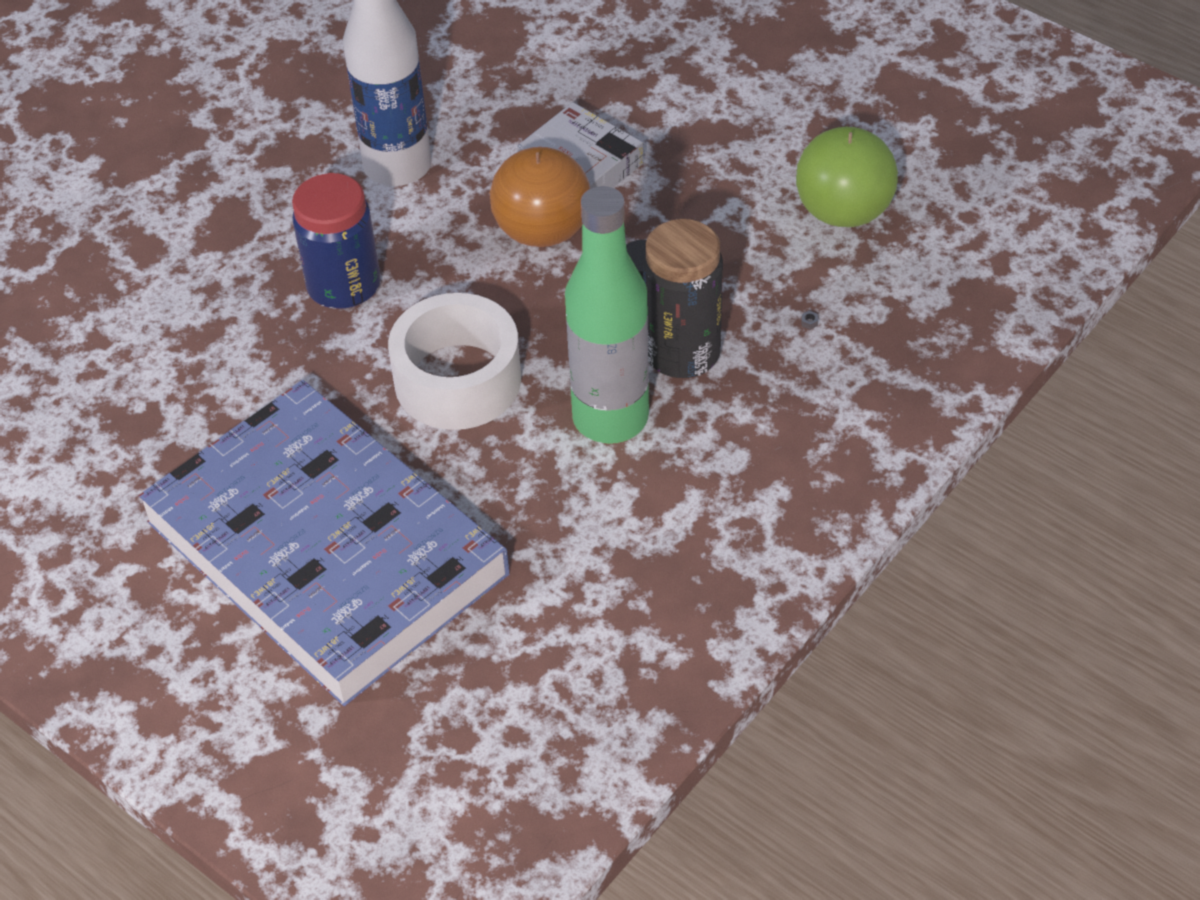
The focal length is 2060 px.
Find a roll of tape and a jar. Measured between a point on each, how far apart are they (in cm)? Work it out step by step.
Roll of tape: pixel (451, 329), depth ≈ 164.8 cm
Jar: pixel (335, 241), depth ≈ 162.4 cm
Gap in the image plane ≈ 11.2 cm
Depth gap = 164.8 - 162.4 = 2.4 cm
Total distance = √(gap in the image plane² + depth gap²) = √(11.2² + 2.4²) = 11.5 cm
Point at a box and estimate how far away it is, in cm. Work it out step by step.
Position in the image: (590, 145)
Edges: (543, 126), (632, 171)
Size in the image = √((632 - 543)² + (171 - 126)²) = 100 px
Physical size ≈ 8.8 cm
Distance = focal length × physical size / size in the image = 2060 × 8.8 / 100 = 181.3 cm
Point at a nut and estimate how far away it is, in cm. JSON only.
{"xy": [809, 316], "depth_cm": 166.7}
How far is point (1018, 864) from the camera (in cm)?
233.2
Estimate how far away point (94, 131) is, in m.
1.835
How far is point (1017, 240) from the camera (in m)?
1.719
